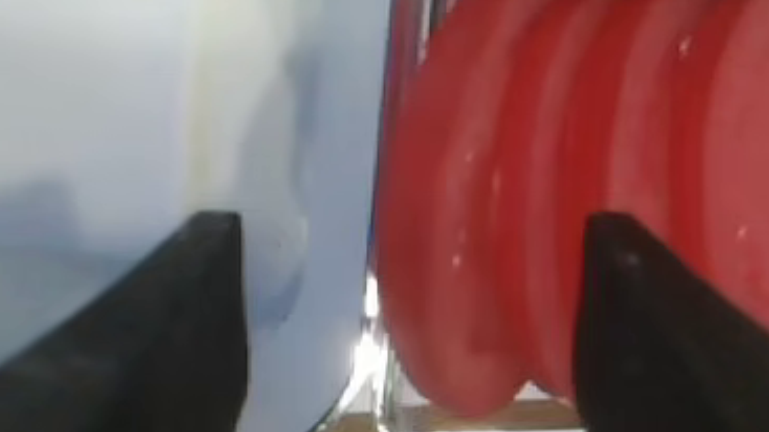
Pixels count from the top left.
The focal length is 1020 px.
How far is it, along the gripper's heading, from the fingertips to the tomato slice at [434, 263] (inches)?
Estimated 0.9 in.
